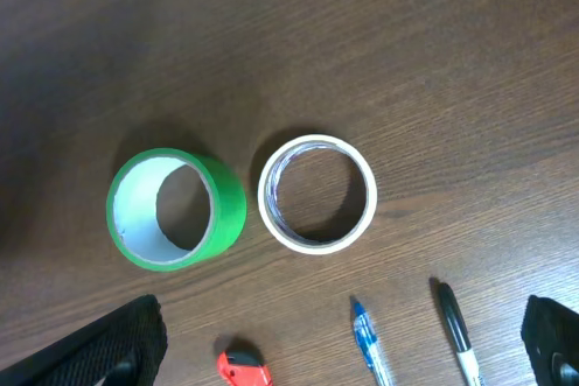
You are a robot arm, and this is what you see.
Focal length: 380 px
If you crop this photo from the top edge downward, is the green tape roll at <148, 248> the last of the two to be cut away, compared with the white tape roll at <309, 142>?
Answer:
Yes
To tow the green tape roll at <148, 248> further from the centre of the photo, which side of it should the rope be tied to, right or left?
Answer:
Left
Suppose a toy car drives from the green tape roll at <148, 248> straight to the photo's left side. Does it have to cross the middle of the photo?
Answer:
No
